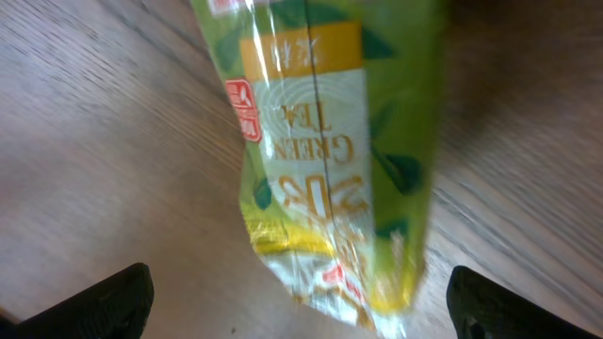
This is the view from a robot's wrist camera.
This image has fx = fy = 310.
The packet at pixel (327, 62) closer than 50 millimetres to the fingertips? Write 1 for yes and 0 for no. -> 0
